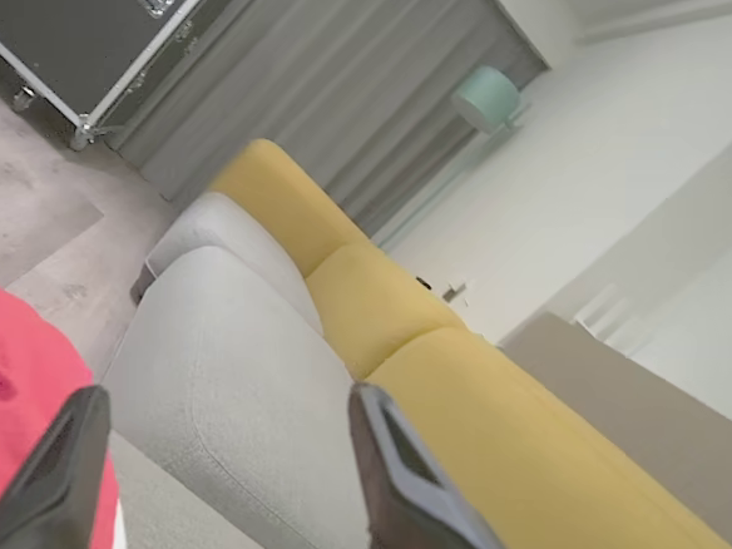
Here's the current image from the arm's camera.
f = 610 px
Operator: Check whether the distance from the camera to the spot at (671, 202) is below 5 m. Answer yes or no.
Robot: Yes
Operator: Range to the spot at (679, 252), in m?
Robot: 2.133 m or so.
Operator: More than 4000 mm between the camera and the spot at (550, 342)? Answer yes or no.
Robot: No
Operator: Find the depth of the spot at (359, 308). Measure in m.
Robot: Roughly 2.156 m.
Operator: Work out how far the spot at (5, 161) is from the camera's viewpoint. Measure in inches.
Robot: It's about 69.6 in away.
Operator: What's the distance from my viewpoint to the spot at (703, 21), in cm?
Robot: The spot at (703, 21) sits about 293.9 cm away.
